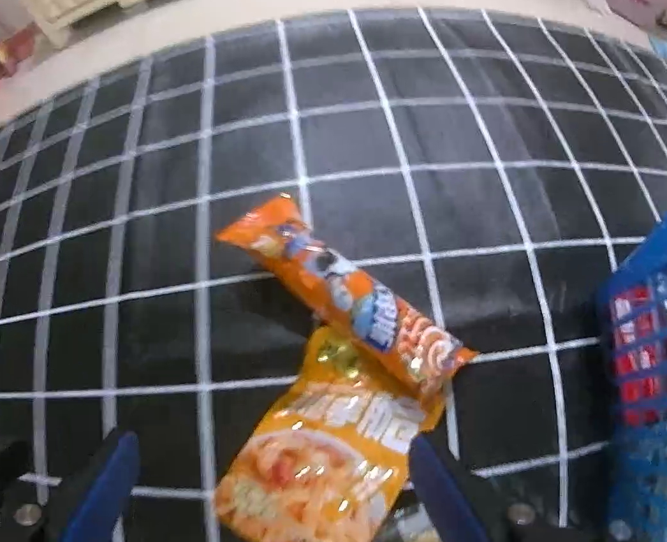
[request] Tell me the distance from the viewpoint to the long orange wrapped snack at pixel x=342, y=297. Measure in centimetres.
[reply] 13.0 cm
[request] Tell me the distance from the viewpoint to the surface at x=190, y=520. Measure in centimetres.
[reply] 12.6 cm
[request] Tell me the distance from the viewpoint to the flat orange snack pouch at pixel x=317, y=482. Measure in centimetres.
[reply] 12.3 cm
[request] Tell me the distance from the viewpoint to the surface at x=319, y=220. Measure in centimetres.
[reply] 17.1 cm
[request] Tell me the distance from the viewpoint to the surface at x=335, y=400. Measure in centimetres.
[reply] 13.5 cm
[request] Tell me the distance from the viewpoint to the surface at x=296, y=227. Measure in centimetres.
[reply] 14.0 cm
